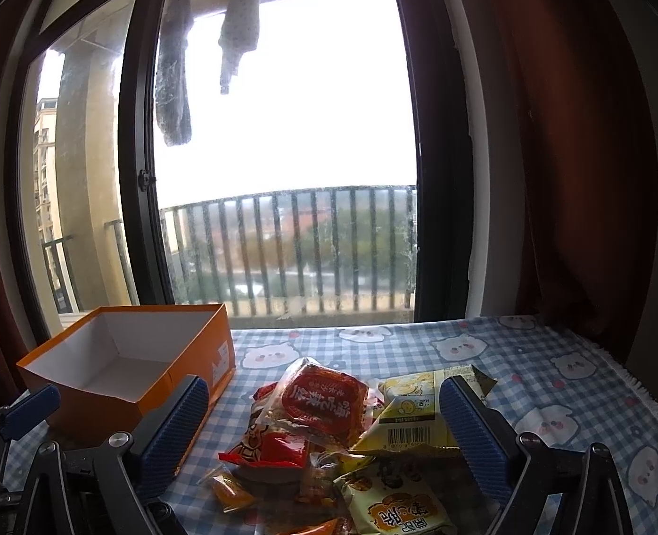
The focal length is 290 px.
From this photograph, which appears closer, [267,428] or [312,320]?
[267,428]

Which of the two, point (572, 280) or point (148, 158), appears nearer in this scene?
point (572, 280)

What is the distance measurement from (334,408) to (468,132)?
60.4 cm

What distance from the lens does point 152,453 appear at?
0.059 metres

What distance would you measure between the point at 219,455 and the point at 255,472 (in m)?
0.041

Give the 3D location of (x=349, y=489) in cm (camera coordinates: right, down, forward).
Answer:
(1.7, 17.5, 18.1)

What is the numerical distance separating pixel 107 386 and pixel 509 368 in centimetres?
64.8

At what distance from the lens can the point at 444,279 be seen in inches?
25.81

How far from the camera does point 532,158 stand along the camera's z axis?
0.410m

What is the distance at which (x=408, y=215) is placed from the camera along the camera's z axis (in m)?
0.686

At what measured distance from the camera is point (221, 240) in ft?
2.328

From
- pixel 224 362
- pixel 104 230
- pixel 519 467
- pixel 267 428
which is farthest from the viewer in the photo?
pixel 104 230

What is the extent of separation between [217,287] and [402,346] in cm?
51.5

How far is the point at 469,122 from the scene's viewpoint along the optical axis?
536mm

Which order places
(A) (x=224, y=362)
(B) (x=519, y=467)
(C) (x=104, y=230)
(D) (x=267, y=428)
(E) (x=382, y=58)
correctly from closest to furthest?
(B) (x=519, y=467), (D) (x=267, y=428), (A) (x=224, y=362), (E) (x=382, y=58), (C) (x=104, y=230)

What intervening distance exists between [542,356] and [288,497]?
0.442 m

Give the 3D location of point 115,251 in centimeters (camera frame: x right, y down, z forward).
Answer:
(-183.7, -18.7, 202.0)

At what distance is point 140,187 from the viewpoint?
0.608m

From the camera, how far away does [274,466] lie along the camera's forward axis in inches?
8.28

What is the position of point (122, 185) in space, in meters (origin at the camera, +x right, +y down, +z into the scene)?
(-0.527, -0.227, 0.589)

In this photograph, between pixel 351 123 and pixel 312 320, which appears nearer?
pixel 351 123

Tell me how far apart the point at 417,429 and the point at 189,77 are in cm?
86.5

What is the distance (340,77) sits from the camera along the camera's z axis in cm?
59.6
